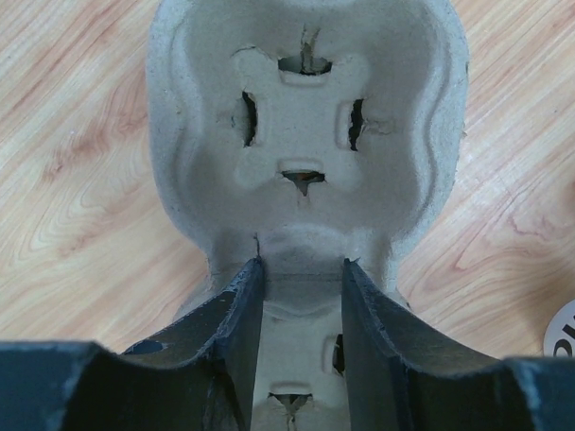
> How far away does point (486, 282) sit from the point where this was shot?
9.1 inches
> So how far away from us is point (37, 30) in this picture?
8.7 inches
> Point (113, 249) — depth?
9.4 inches
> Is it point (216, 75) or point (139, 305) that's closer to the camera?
point (216, 75)
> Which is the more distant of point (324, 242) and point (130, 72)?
point (130, 72)
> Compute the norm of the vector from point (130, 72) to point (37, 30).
2.1 inches
